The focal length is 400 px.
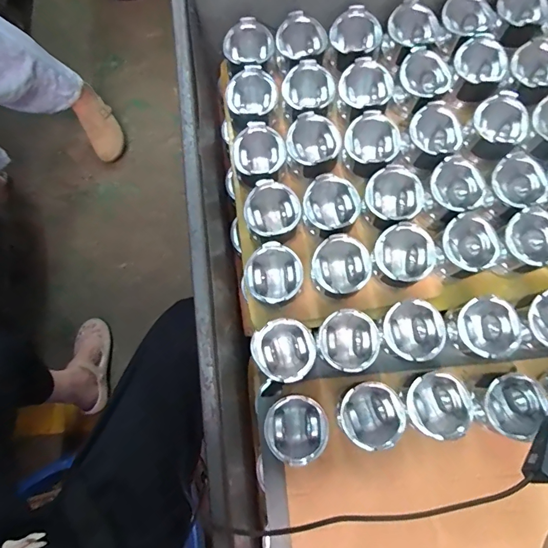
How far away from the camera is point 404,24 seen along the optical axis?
0.664 metres

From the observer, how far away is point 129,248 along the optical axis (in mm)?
1177

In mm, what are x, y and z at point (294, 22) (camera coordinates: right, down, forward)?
(32, -404, 646)

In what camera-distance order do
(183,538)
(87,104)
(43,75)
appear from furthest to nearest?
(87,104)
(43,75)
(183,538)

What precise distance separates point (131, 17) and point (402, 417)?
146.9cm

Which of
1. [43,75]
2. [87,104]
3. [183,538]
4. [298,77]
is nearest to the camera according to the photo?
[183,538]

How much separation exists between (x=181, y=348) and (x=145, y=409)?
9.4cm

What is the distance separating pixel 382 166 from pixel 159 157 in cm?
84.0

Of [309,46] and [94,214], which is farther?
[94,214]

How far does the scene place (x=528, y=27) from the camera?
0.628 m

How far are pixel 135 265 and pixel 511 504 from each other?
39.82 inches

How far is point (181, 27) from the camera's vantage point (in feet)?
1.799

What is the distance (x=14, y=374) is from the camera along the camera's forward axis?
0.679m

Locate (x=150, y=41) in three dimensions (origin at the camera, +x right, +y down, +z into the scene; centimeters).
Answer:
(-40.2, -76.0, 131.5)

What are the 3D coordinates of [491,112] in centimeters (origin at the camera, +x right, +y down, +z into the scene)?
(33.8, -25.0, 62.5)

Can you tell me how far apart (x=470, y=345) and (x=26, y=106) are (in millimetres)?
1121

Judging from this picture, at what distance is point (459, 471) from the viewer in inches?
21.52

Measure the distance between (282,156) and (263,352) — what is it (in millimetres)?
293

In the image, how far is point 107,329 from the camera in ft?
3.566

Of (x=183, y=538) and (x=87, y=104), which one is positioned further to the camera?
(x=87, y=104)

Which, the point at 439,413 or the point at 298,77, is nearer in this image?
the point at 439,413

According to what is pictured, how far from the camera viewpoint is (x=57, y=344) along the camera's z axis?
1.030 metres

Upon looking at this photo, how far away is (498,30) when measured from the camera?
0.663 meters
